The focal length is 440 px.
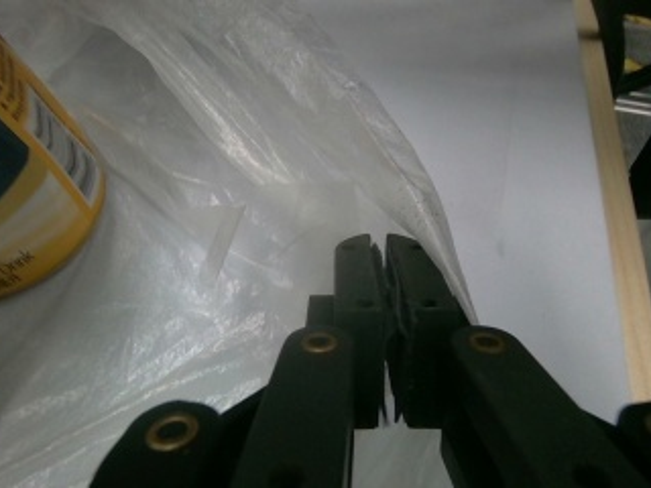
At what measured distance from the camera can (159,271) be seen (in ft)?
0.440

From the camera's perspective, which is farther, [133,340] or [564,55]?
[564,55]

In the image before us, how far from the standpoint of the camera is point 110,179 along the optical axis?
0.479ft

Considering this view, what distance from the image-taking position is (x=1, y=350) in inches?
4.66

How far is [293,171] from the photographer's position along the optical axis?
0.477 ft

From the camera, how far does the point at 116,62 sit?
17.3 cm

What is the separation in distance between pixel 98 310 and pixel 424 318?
9.7cm

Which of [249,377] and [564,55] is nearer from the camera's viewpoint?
[249,377]

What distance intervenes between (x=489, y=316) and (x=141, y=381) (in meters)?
0.101

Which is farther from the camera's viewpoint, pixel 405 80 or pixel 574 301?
pixel 405 80

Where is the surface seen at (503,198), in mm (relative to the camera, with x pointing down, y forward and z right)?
(-16, 155, 63)

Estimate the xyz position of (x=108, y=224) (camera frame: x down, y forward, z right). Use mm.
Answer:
(-6, 140, -68)

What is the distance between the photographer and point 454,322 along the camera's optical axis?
0.251ft

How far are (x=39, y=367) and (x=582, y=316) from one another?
0.157 m

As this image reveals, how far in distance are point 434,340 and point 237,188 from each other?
87mm

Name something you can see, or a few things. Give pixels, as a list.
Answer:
- film (363,161)

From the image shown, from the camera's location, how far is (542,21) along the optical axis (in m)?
0.206

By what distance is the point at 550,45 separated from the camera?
19.8cm
